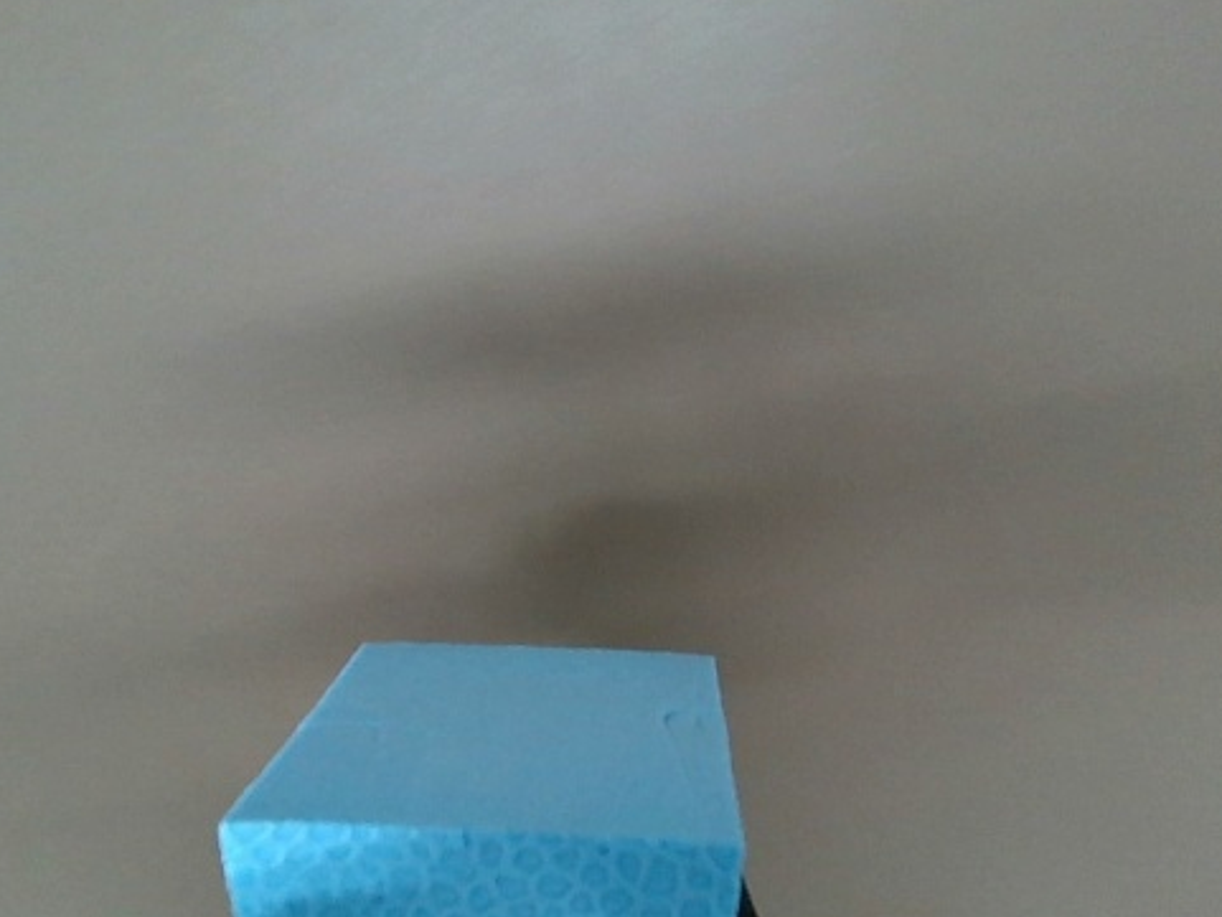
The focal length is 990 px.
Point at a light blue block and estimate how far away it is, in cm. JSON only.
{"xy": [486, 854], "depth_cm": 11.2}
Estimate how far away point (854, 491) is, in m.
0.275
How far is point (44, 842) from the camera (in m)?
0.328
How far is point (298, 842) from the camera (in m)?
0.112
